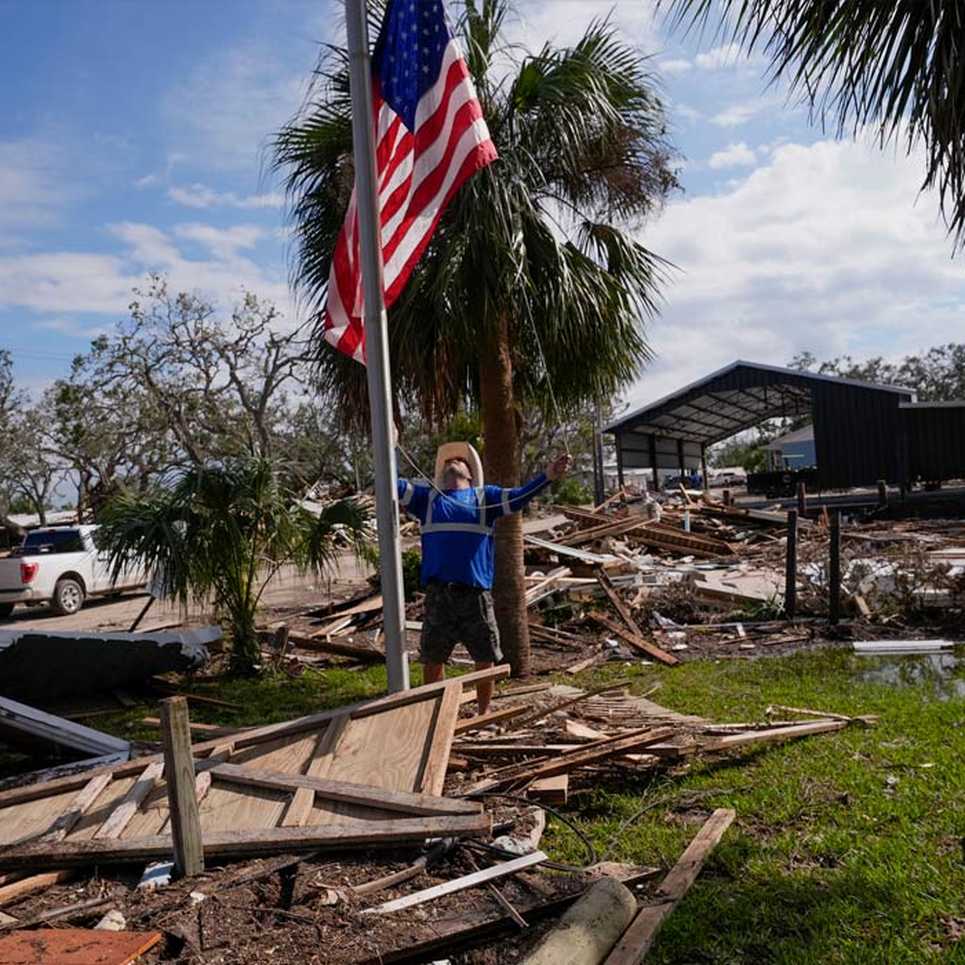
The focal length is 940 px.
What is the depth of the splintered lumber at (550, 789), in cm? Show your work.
Endpoints: (526, 790), (569, 790)
Physical span ~ 24.0 cm
Span in the image = 569 - 526 = 43 px
Distance = focal length * physical span / span in the image = 940 * 24.0 / 43 = 524.7 cm
